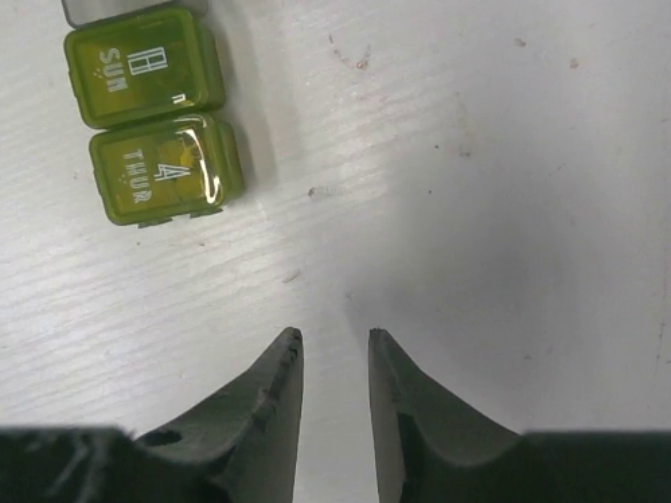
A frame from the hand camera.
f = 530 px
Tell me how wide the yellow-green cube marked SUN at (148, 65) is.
2.7 centimetres
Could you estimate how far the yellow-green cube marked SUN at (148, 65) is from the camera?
14.9 centimetres
